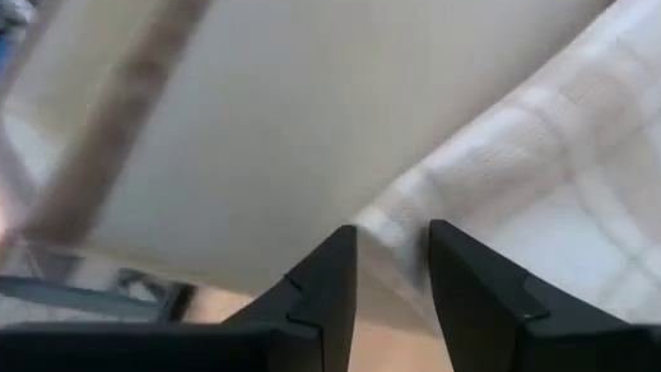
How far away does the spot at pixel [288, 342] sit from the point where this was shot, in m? 0.040 metres
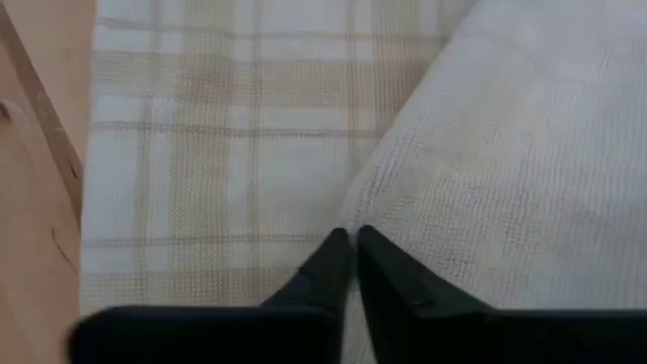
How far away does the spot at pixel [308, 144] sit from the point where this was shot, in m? 0.133 metres
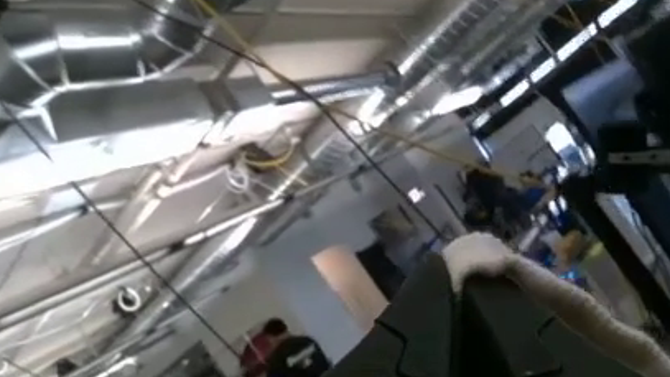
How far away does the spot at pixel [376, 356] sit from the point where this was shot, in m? 0.062 metres
